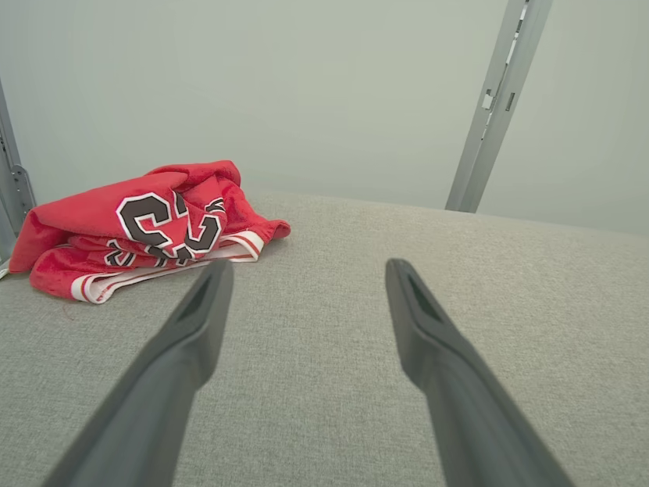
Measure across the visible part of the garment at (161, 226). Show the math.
True span ≈ 22.5 cm
Endpoints: (8, 268), (247, 203)
Apparent span = √((247 - 8)² + (268 - 203)²) = 248 px
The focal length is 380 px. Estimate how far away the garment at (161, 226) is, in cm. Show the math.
Depth = focal length × true span / apparent span = 380 × 22.5 / 248 = 34.5 cm
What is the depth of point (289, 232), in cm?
39.5
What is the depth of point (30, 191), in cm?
89.2
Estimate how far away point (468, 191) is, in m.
0.845
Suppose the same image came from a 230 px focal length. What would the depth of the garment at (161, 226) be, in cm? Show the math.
Depth = focal length × true span / apparent span = 230 × 22.5 / 248 = 20.9 cm
